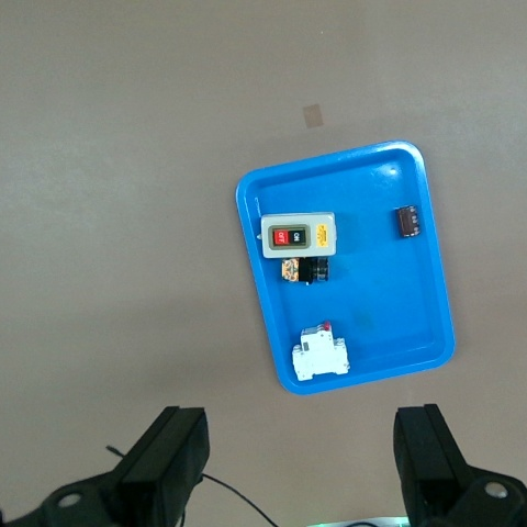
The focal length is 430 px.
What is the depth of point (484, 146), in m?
0.610
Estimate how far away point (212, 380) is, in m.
0.656
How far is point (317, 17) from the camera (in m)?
0.581
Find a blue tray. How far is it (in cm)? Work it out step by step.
Location: (384, 302)
Edges: (324, 155), (371, 380)
Span in the image = √((371 − 324)² + (380 − 155)²) = 230 px
True span ≈ 32.9 cm
Depth = focal length × true span ÷ span in the image = 430 × 32.9 ÷ 230 = 61.5 cm
